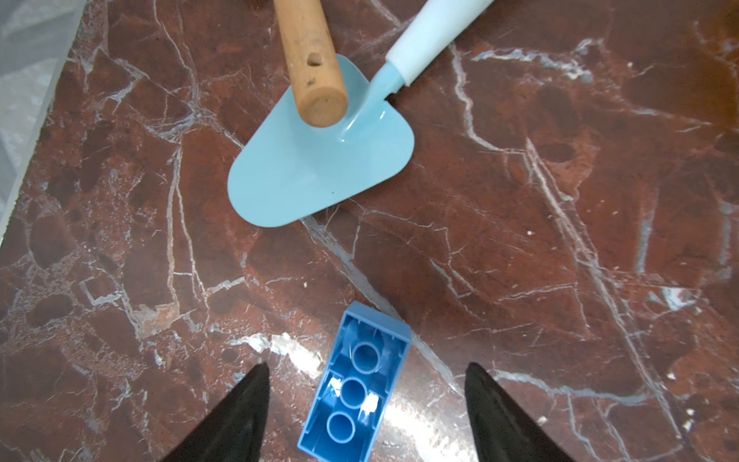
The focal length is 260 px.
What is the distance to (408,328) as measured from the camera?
0.13m

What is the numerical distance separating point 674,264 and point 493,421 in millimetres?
117

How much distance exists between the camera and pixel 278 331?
0.483ft

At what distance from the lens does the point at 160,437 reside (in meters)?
0.16

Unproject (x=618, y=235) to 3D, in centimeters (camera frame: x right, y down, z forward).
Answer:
(11.5, 0.2, 12.3)

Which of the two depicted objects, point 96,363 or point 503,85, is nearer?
point 503,85

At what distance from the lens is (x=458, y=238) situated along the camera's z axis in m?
0.13

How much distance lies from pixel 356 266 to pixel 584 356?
0.12 meters

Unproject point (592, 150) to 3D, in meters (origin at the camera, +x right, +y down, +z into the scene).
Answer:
(0.105, -0.036, 0.125)

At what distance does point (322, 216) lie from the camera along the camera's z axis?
144 millimetres

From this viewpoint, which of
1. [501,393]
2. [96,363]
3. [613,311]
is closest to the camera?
[501,393]

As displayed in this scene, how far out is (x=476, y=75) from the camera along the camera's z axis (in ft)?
0.44

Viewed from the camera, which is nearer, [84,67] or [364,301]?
[364,301]

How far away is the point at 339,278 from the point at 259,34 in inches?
5.38

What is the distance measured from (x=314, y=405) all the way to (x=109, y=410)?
14.9 centimetres

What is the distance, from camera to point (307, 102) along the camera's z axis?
10.8 cm

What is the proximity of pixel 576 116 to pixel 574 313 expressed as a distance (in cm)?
8.7

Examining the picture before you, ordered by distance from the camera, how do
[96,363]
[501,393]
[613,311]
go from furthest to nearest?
[96,363] → [613,311] → [501,393]

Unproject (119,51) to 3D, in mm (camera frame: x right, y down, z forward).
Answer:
(-161, -108, 165)

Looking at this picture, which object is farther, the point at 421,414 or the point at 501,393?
the point at 421,414

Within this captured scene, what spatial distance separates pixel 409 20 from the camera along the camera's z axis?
5.40 inches

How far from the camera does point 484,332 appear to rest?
13.1cm

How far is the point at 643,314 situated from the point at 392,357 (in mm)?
115
